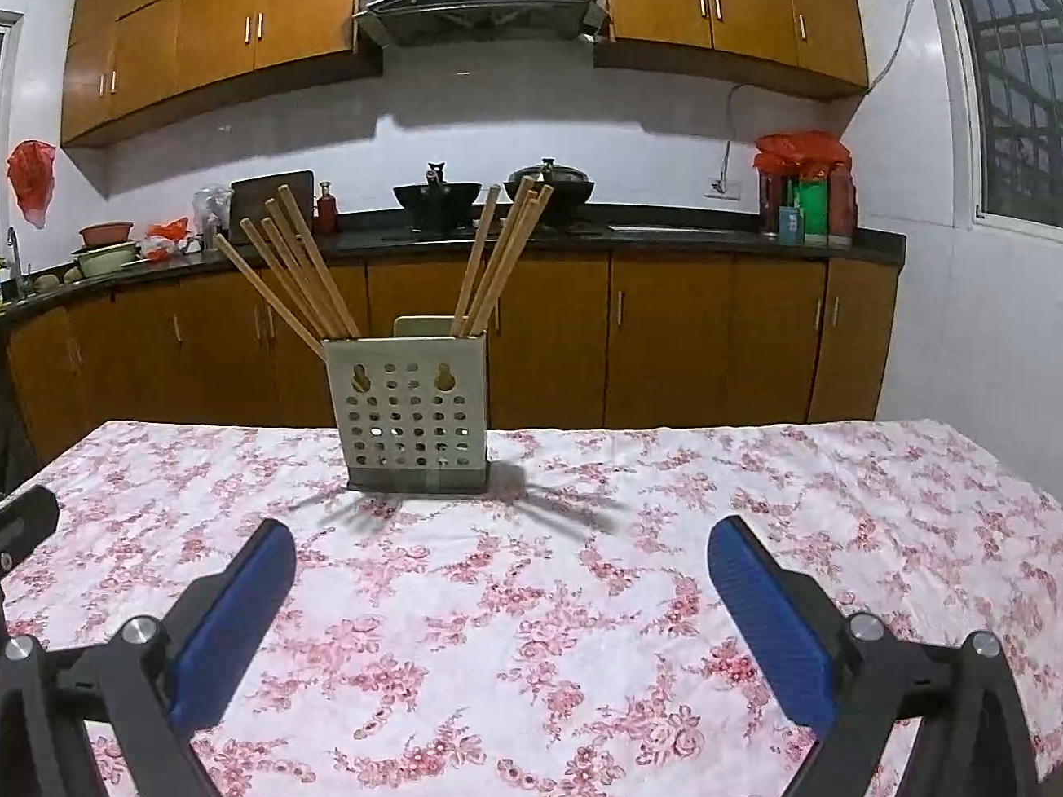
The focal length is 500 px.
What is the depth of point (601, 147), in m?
1.86
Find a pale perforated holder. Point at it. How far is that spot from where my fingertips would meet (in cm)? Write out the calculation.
Where the fingertips would meet: at (507, 524), depth ≈ 12.9 cm
Pale perforated holder: at (408, 396), depth ≈ 40.1 cm
Forward = object depth - fingertip depth = 40.1 - 12.9 = 27.2 cm
Right of the fingertips ≈ -7.7 cm
Down from the fingertips ≈ -2.8 cm
Total distance = √(forward² + right² + down²) = √(27.2² + (-7.7)² + (-2.8)²) = 28.4 cm
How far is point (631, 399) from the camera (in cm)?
162.3
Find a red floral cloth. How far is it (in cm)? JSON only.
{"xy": [517, 687], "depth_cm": 24.0}
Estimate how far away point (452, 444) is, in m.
0.42
